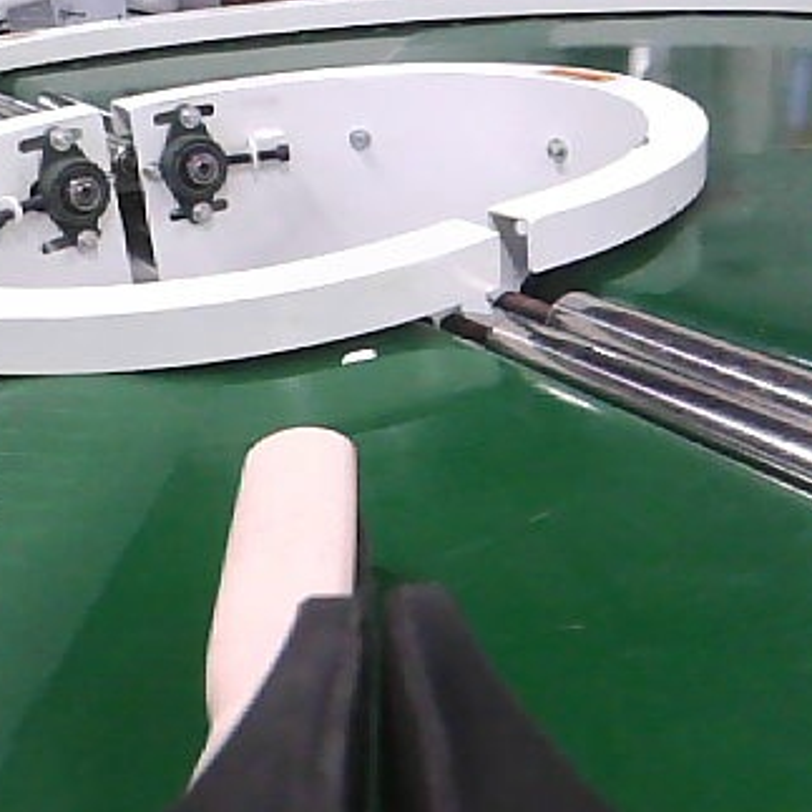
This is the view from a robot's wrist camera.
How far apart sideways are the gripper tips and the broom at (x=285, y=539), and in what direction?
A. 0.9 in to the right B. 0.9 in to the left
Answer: B
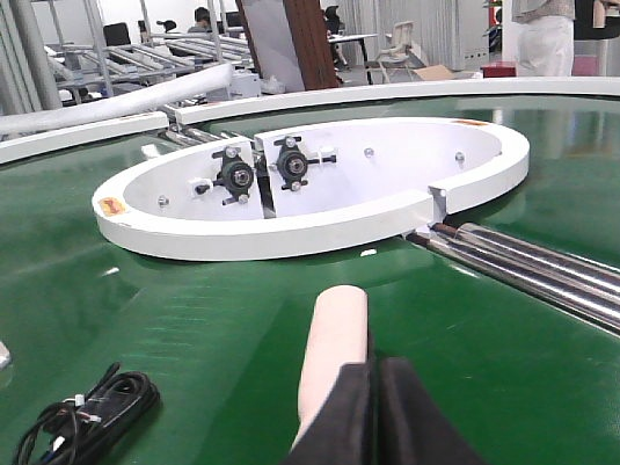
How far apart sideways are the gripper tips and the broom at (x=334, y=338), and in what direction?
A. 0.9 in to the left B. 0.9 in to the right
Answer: A
